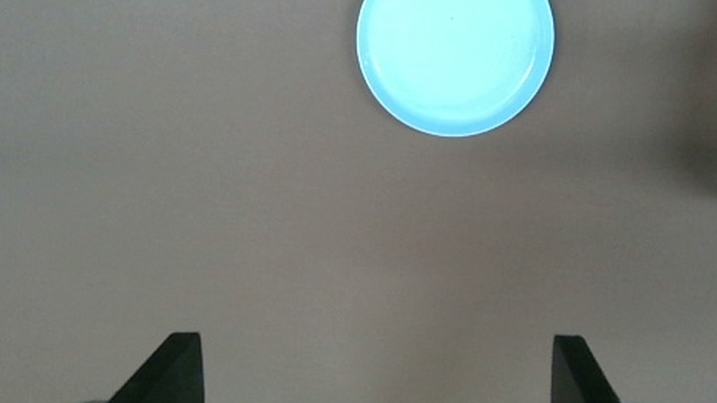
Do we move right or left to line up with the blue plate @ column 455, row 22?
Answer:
right
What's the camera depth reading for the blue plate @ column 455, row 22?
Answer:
About 56.5 cm from the camera.
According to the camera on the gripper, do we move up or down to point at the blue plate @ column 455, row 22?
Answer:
Up, in the image.
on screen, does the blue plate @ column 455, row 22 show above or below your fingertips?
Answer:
In the picture, the blue plate @ column 455, row 22 is above the fingertips.
